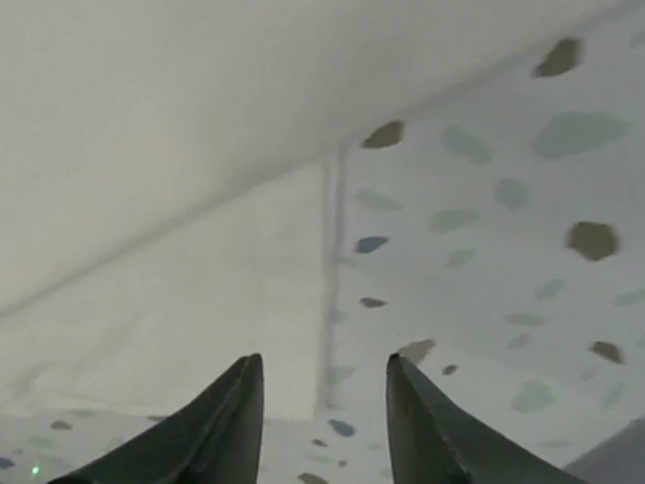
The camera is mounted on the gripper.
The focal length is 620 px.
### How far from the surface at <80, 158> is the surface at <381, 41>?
3.8 inches

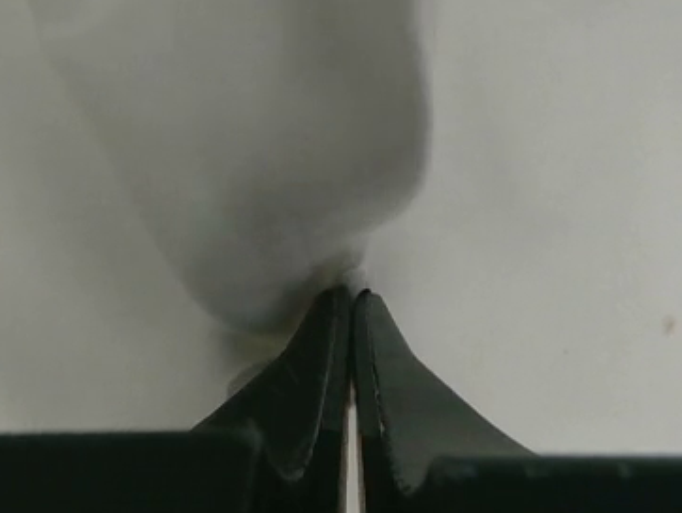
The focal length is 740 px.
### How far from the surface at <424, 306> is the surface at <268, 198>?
1.8 inches

